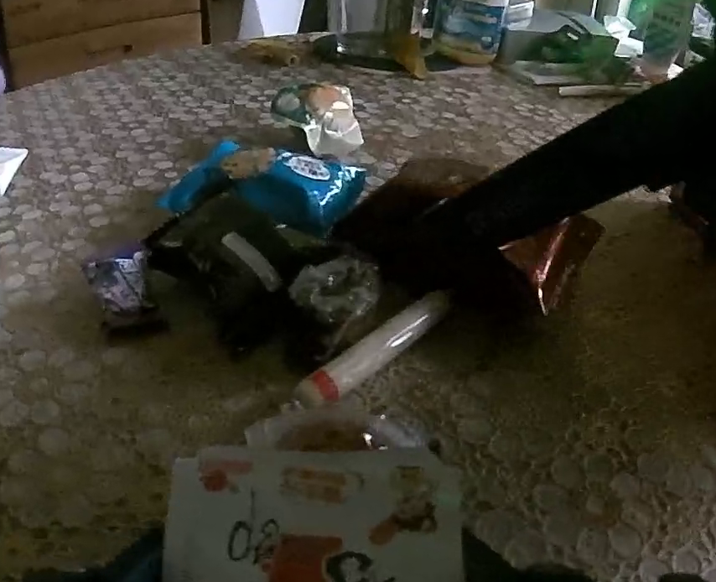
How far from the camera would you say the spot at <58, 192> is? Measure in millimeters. 328 millimeters
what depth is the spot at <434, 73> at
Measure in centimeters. 52.5 centimeters
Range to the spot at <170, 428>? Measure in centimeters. 19.7 centimeters
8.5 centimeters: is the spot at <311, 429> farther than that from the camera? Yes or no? yes
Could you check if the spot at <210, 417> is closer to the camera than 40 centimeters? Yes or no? yes
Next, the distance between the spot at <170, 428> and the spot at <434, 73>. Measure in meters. 0.424 meters
